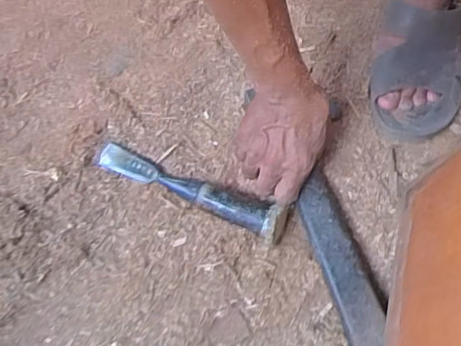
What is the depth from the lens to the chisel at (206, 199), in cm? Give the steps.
Edge pixels: (97, 158), (284, 227)
Real span across the line of sight: about 22.5 cm
Apparent span = sqrt((284 - 97)^2 + (227 - 158)^2) = 199 px
Focal length: about 500 px
Distance = focal length * real span / apparent span = 500 * 22.5 / 199 = 56.5 cm
